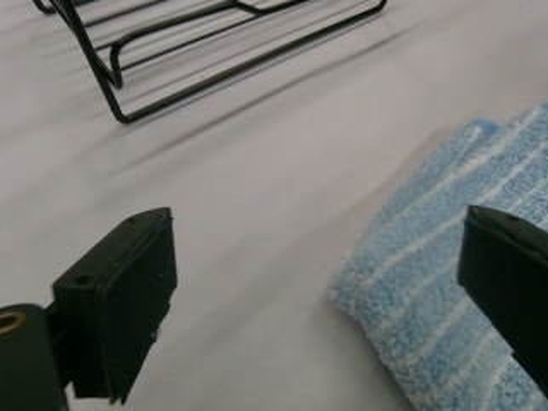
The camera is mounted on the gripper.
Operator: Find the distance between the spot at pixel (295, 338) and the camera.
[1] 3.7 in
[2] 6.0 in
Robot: [2] 6.0 in
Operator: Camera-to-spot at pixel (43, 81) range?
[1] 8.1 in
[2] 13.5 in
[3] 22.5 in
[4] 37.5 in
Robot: [1] 8.1 in
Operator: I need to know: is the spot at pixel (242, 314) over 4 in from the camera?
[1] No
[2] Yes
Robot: [2] Yes
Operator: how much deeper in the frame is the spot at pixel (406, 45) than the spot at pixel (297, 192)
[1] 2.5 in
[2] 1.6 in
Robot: [1] 2.5 in
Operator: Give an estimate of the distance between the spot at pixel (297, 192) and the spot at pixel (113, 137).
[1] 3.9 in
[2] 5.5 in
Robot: [1] 3.9 in
